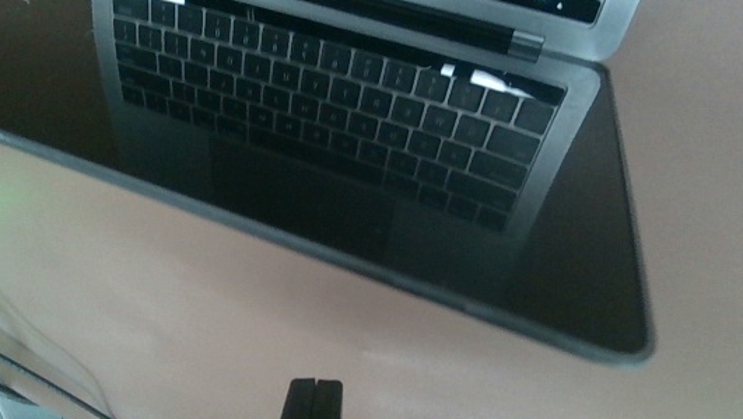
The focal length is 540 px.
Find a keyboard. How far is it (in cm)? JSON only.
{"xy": [405, 122], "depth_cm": 18.2}
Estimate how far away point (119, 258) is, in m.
0.476
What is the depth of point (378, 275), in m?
0.117
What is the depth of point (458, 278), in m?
0.117
